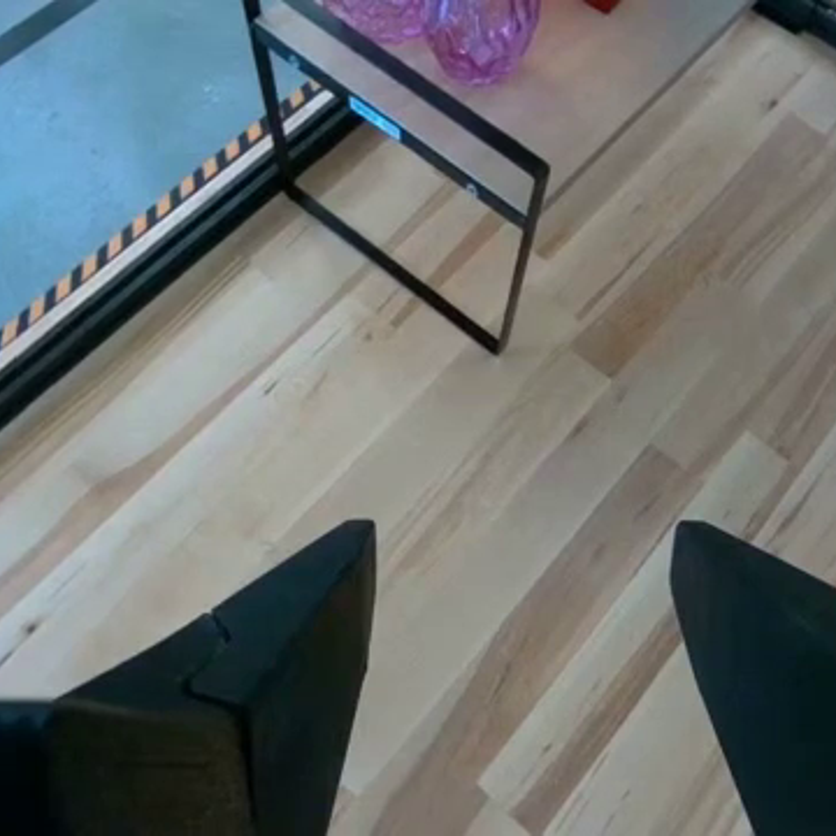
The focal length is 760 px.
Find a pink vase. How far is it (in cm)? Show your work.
Location: (465, 35)
Endpoints: (430, 42), (528, 42)
Size in the image = 528 - 430 = 98 px
True size ≈ 5.1 cm
Distance = focal length × true size / size in the image = 760 × 5.1 / 98 = 39.6 cm
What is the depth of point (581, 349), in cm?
51.7
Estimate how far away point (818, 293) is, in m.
0.543
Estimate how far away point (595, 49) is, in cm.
42.2
